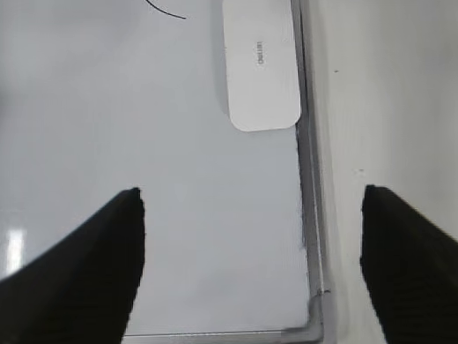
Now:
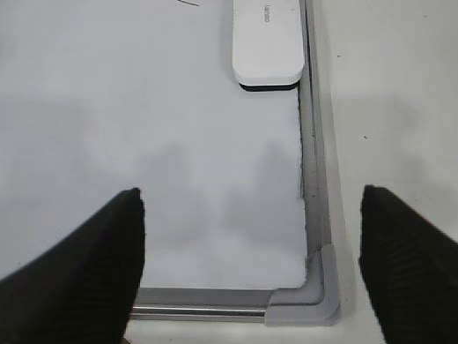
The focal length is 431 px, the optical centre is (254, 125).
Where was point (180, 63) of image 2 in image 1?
[177, 101]
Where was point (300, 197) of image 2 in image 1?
[302, 246]
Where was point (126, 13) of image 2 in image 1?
[111, 36]
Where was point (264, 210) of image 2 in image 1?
[271, 258]
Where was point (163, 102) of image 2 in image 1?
[168, 149]
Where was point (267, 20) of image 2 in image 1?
[260, 62]
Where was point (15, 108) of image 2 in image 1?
[30, 165]
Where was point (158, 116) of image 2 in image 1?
[165, 166]
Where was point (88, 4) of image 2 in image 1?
[69, 26]
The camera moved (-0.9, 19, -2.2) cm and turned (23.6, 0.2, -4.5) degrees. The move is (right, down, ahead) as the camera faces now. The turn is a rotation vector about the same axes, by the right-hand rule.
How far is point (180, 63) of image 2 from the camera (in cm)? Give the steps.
In image 1: (177, 101)
Lens distortion: small
Corrected for the turn = (177, 101) rotated by (-23.6, -0.2, 4.5) degrees = (165, 279)
Disparity in y = 279 - 63 = 216 px
Pixels from centre = 279 - 125 = 154 px
Depth = (focal length × move down - pixels from centre × move ahead) / disparity = (431 × 19 - 154 × (-2.2)) / 216 = (8189 - (-338.8)) / 216 = 8527.8 / 216 = 39.5 cm
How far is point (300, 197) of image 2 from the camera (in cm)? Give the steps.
In image 1: (302, 246)
Lens distortion: small
Corrected for the turn = (302, 246) rotated by (-23.6, -0.2, 4.5) degrees = (292, 482)
Disparity in y = 482 - 197 = 285 px
Pixels from centre = 482 - 125 = 357 px
Depth = (focal length × move down - pixels from centre × move ahead) / disparity = (431 × 19 - 357 × (-2.2)) / 285 = (8189 - (-785.4)) / 285 = 8974.4 / 285 = 31.5 cm
